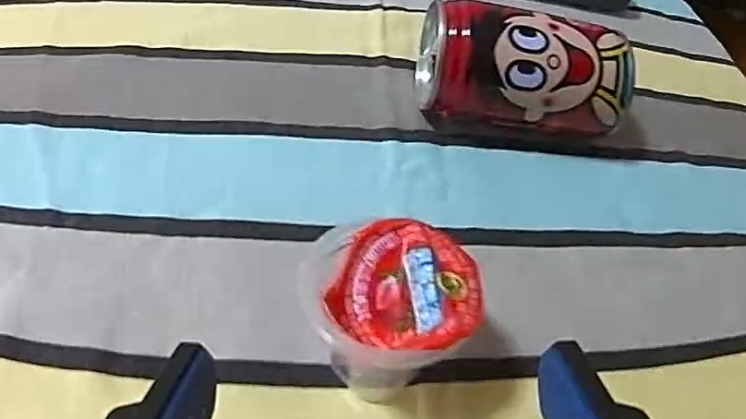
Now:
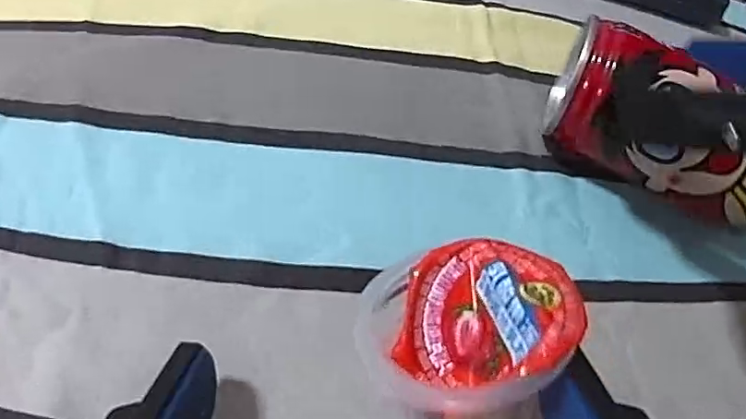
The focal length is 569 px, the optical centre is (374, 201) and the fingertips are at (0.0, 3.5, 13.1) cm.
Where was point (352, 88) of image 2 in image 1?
[255, 85]
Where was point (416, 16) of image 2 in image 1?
[321, 23]
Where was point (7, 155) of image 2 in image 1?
out of view
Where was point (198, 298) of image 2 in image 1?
[120, 247]
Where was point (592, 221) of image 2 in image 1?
[454, 179]
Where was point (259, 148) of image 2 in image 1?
[176, 135]
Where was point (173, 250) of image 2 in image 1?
[101, 212]
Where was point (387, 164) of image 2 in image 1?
[277, 142]
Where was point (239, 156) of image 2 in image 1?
[160, 142]
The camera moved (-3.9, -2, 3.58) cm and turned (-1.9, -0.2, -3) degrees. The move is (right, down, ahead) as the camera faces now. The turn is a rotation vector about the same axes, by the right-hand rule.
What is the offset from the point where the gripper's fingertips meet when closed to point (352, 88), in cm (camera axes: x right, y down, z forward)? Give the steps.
Same point in image 1: (255, 85)
Lens distortion: small
Corrected for the turn = (255, 85) rotated by (1.9, 0.2, 3) degrees = (263, 59)
Shift in x = 263 − 352 = -89 px
Pixels from centre = 263 − 374 = -111 px
Depth = (focal length × move right − pixels from centre × move ahead) / shift = (569 × (-3.9) − (-111) × 3.58) / (-89) = (-2219.1 − (-397.38)) / (-89) = -1821.72 / (-89) = 20.5 cm
Right of the camera = (x − centre x) × depth / focal length = (352 − 374) × 20.5 / 569 = -0.8 cm
Down from the camera = (y − centre y) × depth / focal length = (88 − 201) × 20.5 / 569 = -4.1 cm
Offset = (right, down, depth) − fingertips = (-0.8, -4.1, 20.5) − (0.0, 3.5, 13.1) = (-0.8, -7.6, 7.4) cm
Between the fingers? no
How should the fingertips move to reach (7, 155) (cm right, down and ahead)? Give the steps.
Same point in image 1: out of view, so can't triangulate
Depth ≈ 15.1 cm
Right of the camera ≈ -11.5 cm
Down from the camera ≈ -1.5 cm
Offset = (right, down, depth) − fingertips = (-11.5, -1.5, 15.1) − (0.0, 3.5, 13.1) = (-11.5, -5.0, 2.0) cm
Between the fingers? no
